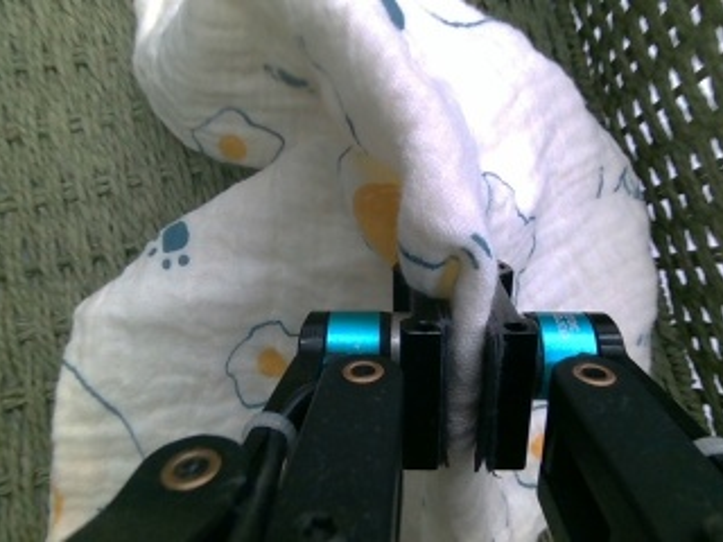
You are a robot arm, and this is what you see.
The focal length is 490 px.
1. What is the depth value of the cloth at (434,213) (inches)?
3.2in
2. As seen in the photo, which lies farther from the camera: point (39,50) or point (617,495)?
Point (39,50)
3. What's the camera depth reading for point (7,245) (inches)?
6.6in
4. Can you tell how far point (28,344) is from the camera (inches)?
6.4in
